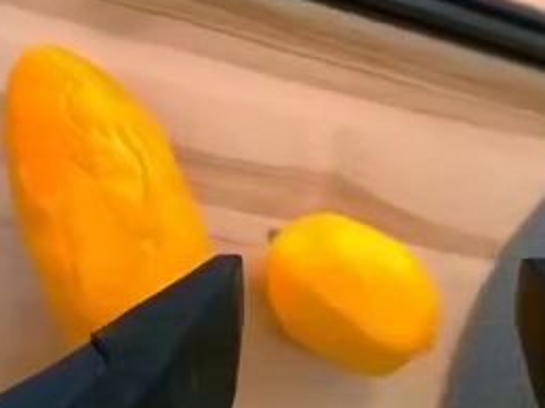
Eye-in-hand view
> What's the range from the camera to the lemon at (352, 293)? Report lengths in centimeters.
22.5 centimeters
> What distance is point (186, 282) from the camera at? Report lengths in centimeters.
9.6 centimeters
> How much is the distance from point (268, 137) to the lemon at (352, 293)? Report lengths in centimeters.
7.7 centimeters
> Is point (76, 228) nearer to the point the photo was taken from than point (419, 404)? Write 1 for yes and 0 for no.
1
